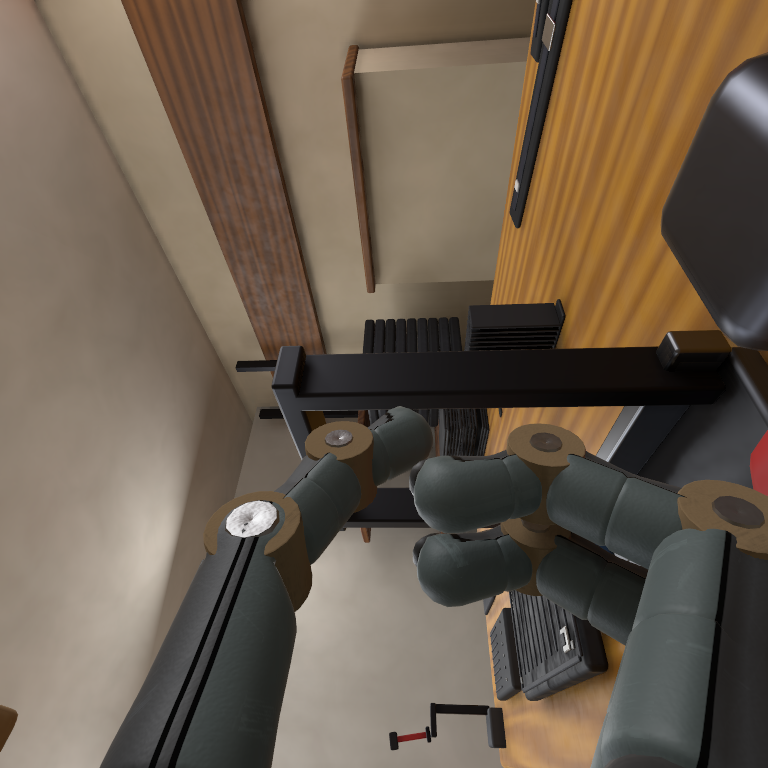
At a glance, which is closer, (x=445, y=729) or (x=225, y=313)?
(x=445, y=729)

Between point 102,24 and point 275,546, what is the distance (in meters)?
2.338

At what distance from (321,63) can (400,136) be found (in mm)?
439

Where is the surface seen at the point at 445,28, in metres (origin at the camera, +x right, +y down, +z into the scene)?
(0.224, -1.296, 1.664)

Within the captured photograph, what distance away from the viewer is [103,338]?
1.966 metres

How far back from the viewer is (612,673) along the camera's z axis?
0.526 metres

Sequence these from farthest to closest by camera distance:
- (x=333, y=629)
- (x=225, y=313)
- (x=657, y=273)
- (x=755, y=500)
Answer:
(x=225, y=313), (x=333, y=629), (x=657, y=273), (x=755, y=500)

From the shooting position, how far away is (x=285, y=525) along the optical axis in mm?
79

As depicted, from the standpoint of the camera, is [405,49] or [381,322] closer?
[405,49]

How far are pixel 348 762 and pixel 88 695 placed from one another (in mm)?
1206

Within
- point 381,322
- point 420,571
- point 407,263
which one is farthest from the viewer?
point 381,322

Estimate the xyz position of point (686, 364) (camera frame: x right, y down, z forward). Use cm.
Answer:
(19.9, -1.3, 30.0)

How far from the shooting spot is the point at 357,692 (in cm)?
234.5

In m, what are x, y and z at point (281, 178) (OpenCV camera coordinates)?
(-0.464, -0.930, 2.064)

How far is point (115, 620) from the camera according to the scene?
79.07 inches

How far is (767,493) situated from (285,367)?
0.263 metres

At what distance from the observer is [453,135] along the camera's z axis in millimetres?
1695

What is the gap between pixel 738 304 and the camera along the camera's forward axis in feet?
0.455

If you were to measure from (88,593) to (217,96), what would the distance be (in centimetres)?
205.4

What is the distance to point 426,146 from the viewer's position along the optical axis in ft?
5.673

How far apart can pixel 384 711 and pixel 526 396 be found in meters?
2.569

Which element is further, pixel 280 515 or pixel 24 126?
pixel 24 126

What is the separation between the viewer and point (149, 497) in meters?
2.280
